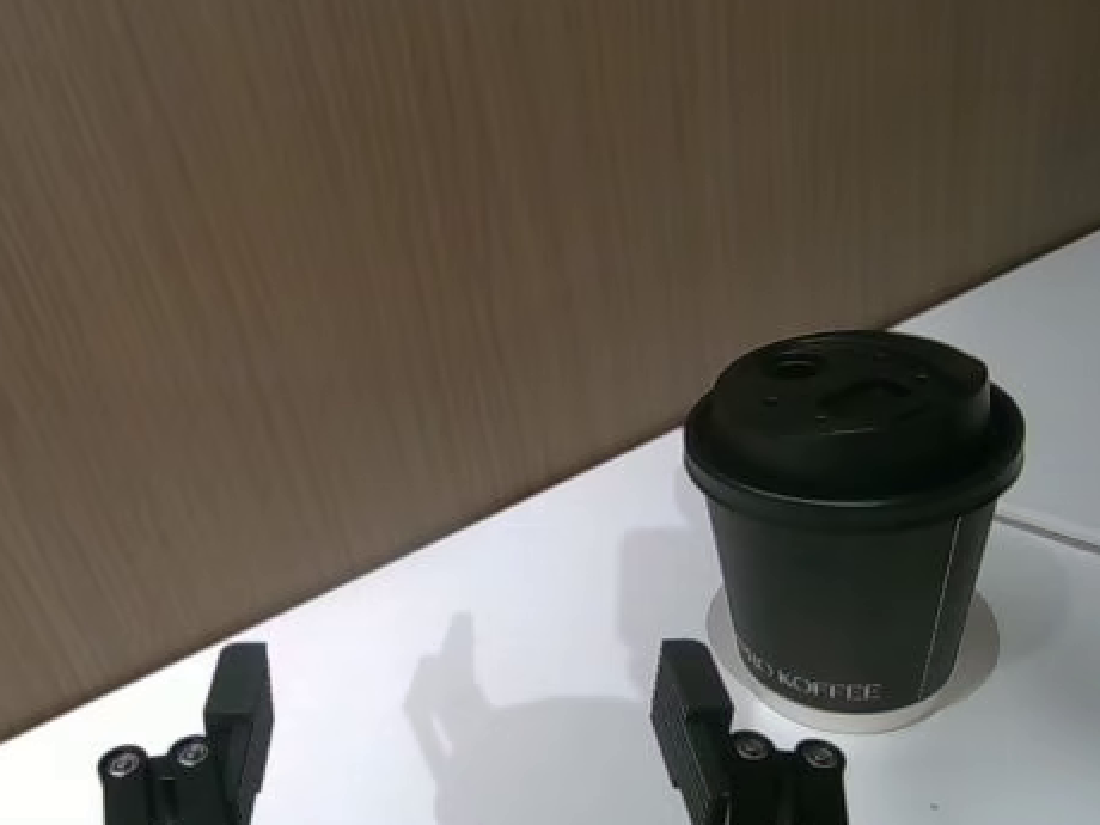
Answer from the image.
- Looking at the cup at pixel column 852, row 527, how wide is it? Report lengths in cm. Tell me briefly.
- Measured across, the cup at pixel column 852, row 527 comes to 8.2 cm.
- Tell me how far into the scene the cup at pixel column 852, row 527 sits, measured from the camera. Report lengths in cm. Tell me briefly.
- The cup at pixel column 852, row 527 sits 22.1 cm from the camera.
